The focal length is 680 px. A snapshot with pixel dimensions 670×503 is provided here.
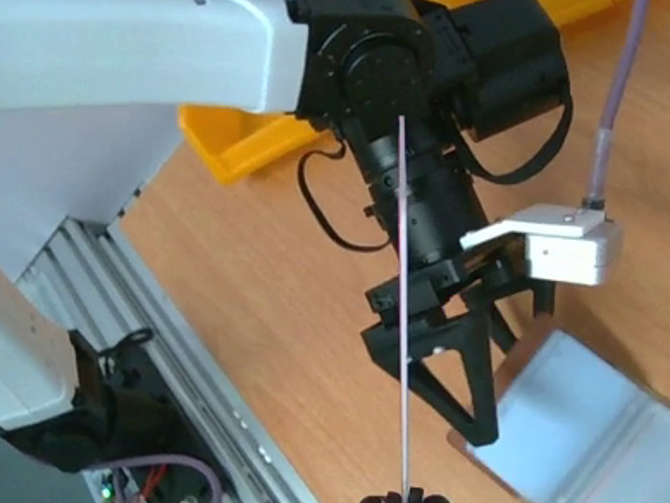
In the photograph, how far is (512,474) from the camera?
413 millimetres

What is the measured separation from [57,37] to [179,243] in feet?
1.415

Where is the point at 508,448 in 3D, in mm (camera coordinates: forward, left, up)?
(420, -112, -127)

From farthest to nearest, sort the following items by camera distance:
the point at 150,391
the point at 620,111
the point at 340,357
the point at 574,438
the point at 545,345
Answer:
the point at 150,391 → the point at 340,357 → the point at 620,111 → the point at 545,345 → the point at 574,438

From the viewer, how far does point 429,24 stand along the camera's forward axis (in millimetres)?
356

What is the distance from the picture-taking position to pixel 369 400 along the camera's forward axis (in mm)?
504

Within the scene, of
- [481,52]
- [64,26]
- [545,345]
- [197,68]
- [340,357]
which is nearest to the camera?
[64,26]

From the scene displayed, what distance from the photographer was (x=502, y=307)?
470mm

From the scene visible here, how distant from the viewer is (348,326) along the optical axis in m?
0.539

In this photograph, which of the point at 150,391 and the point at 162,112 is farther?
the point at 162,112

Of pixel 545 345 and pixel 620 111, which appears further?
pixel 620 111

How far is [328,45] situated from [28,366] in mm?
284

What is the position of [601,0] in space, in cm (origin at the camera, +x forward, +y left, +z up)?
(48.1, -19.3, 18.1)

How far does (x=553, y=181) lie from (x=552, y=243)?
0.566ft

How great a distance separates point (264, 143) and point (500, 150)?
0.213m

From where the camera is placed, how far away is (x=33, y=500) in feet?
2.200

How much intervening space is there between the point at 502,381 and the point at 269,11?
27.7cm

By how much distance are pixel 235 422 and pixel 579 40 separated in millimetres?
414

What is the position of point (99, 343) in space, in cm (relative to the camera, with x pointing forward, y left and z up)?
(70.0, 23.6, -9.3)

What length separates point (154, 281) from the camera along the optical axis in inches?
27.30

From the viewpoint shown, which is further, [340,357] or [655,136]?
[340,357]

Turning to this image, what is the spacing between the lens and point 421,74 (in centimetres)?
31.6

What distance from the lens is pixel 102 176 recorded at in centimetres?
80.7
